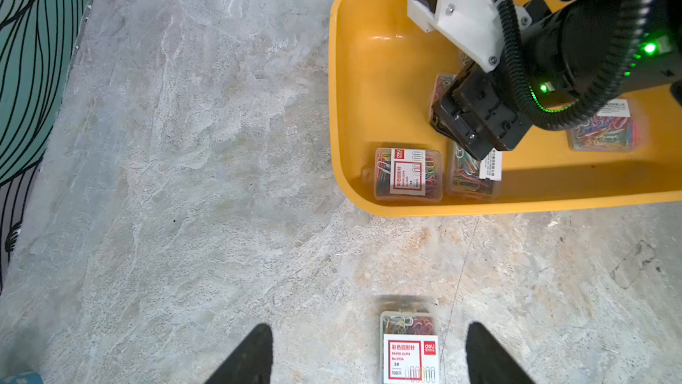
left or right from the fingertips to the yellow plastic tray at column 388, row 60: right
the yellow plastic tray offset above or below gripper aim (wrist camera) (mm): up: 52
range to the yellow plastic tray (mm): 349
